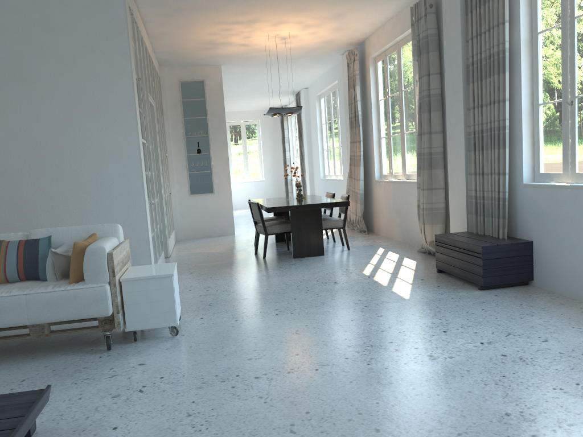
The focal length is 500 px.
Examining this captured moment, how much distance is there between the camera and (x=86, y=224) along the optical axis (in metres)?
5.03

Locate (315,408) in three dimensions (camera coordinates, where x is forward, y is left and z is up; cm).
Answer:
(252, -12, -92)

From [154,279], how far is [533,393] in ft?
8.34

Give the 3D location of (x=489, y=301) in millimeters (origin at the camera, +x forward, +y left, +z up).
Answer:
(4162, -1636, -630)

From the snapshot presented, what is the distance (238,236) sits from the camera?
9.51 meters

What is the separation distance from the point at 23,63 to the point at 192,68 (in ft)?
16.1

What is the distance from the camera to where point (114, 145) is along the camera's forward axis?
197 inches

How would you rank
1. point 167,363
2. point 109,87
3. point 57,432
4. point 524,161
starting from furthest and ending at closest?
point 109,87 → point 524,161 → point 167,363 → point 57,432

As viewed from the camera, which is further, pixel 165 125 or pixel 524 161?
pixel 165 125

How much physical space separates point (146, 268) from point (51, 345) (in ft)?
2.91

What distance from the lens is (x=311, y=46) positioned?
852cm

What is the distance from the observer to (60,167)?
4936mm

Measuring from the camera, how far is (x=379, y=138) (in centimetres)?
840

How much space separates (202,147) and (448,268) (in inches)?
233

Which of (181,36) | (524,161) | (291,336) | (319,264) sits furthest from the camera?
(181,36)

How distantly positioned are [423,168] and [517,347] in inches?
127

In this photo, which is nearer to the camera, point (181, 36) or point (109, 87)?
point (109, 87)

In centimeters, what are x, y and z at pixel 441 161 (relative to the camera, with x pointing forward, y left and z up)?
(591, -176, 74)

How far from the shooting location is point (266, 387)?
2.80 meters

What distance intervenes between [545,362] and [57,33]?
4910mm

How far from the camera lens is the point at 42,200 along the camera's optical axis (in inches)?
194

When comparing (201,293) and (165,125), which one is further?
(165,125)

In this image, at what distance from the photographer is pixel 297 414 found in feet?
8.09
